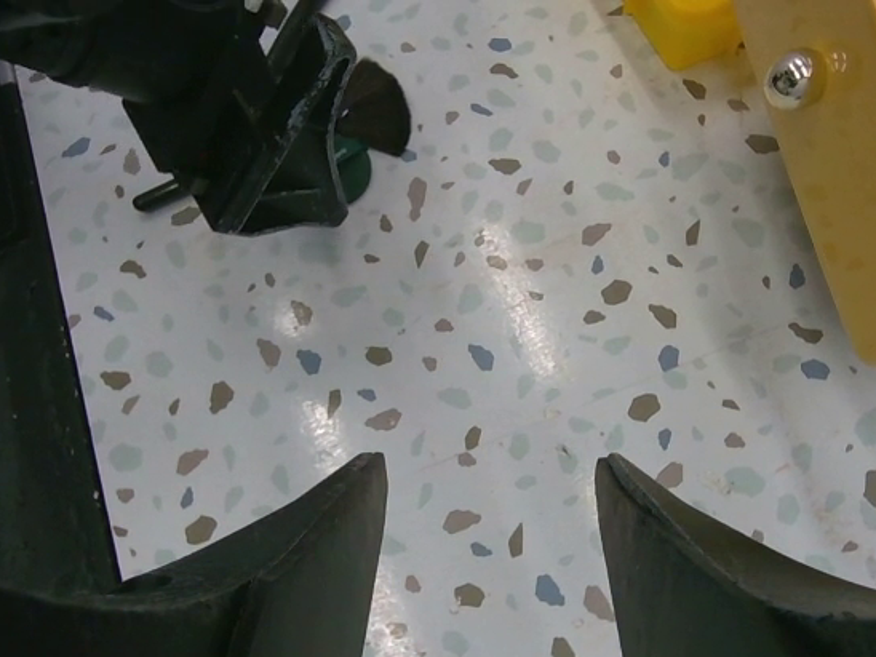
Q: Where does the thin brush at (x=376, y=111) sit laterally compared with the fingertips in cm? Tell me briefly.
A: I'd say 7.5 cm left.
Q: Report the distance the thin brush at (x=376, y=111) lies ahead of the fingertips along the gripper's heading. Give it in cm. Tell me briefly.
A: 31.9 cm in the pointing direction.
